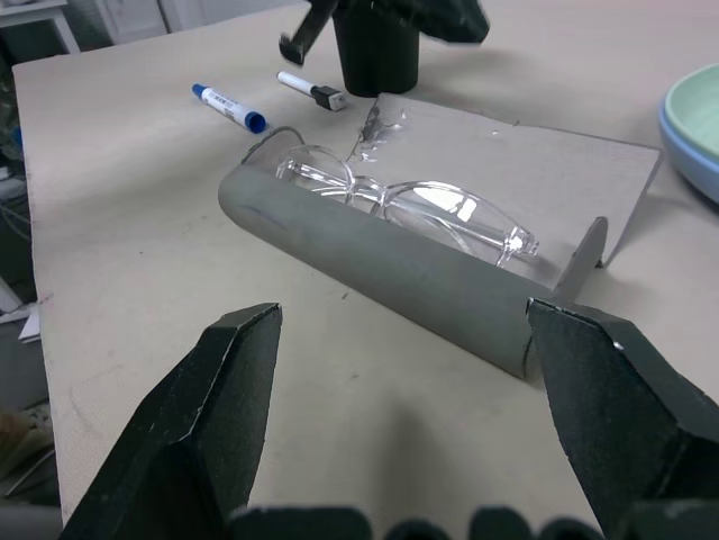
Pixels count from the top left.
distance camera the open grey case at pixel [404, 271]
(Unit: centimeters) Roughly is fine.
15 centimeters
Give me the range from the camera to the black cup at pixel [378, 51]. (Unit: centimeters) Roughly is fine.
32 centimeters
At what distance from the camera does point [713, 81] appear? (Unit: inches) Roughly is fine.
9 inches
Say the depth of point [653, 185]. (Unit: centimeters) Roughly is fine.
20 centimeters
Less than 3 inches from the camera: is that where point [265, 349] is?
no
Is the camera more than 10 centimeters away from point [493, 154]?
yes
